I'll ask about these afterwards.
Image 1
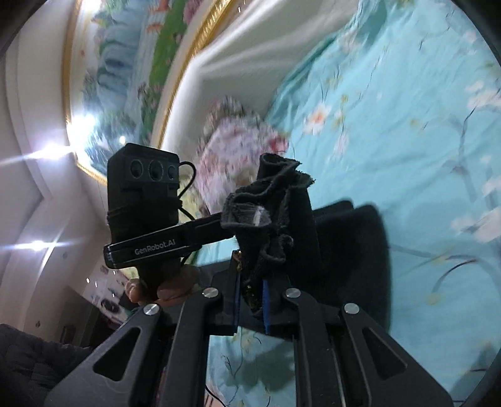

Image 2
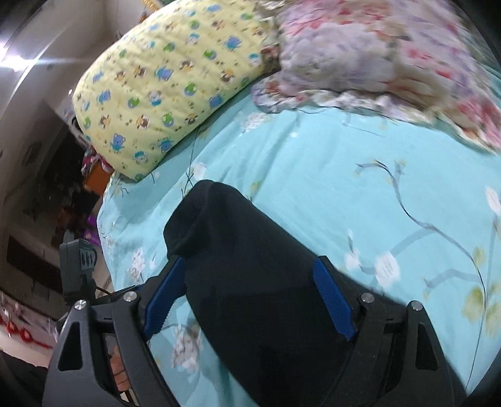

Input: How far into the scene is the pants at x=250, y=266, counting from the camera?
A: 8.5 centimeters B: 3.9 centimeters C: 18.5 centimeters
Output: C: 18.5 centimeters
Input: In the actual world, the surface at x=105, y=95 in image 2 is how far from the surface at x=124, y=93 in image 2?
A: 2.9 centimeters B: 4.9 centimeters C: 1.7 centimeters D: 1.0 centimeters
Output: B: 4.9 centimeters
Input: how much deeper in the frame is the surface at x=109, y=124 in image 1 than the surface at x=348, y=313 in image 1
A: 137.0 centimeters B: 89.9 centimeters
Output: B: 89.9 centimeters
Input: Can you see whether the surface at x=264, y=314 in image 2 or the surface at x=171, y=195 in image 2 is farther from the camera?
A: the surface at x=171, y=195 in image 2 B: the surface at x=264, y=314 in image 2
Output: A: the surface at x=171, y=195 in image 2
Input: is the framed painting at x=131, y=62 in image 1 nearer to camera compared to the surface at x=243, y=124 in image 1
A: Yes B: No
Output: B: No
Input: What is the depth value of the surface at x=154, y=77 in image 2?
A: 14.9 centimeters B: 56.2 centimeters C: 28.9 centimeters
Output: C: 28.9 centimeters
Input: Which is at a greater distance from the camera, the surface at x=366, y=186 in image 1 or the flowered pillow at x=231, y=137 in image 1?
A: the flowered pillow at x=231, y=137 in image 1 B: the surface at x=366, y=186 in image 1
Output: A: the flowered pillow at x=231, y=137 in image 1
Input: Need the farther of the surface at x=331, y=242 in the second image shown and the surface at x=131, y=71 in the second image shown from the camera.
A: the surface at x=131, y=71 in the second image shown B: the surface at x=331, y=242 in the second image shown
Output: A: the surface at x=131, y=71 in the second image shown
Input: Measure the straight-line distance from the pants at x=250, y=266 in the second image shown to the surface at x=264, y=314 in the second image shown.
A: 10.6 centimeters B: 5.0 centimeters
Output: B: 5.0 centimeters
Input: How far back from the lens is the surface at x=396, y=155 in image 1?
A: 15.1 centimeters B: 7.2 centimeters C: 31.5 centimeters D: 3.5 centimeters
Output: A: 15.1 centimeters
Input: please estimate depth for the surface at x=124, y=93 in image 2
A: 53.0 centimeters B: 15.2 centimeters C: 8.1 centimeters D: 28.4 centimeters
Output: D: 28.4 centimeters
